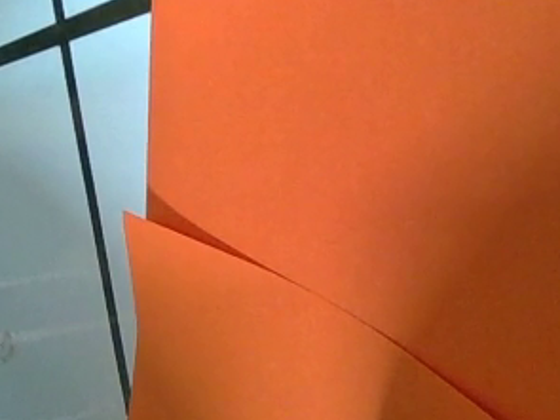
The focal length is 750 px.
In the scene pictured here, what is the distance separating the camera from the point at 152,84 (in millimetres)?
120

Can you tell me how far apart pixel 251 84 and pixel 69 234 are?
0.234ft

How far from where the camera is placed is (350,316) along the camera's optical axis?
0.092 meters

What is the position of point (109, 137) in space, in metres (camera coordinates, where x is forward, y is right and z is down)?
(0.136, -0.030, -0.013)

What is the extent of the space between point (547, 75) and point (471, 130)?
0.033ft

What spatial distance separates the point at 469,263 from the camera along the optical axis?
0.253ft

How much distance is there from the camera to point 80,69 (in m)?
0.140

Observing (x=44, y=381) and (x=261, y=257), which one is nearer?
(x=261, y=257)

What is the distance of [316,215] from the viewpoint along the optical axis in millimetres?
94

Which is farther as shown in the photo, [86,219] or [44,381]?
[44,381]

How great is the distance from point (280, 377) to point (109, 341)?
5.9 centimetres

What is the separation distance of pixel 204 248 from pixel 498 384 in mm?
51

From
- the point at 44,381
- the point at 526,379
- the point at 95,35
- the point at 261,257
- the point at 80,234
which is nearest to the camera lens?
the point at 526,379

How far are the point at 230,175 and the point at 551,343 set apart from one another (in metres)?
0.052

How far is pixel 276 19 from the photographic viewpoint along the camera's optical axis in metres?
0.095

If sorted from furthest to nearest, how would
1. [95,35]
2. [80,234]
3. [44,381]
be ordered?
[44,381] > [80,234] > [95,35]

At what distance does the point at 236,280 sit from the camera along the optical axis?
4.27 inches

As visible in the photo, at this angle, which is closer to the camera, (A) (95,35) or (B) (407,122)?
(B) (407,122)

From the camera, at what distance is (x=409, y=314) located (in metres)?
0.085

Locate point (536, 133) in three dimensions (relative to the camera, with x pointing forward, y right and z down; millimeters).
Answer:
(69, 24, -7)

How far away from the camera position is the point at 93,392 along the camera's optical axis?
0.163m

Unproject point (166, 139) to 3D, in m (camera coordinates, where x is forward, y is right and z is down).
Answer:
(0.120, -0.017, -0.011)
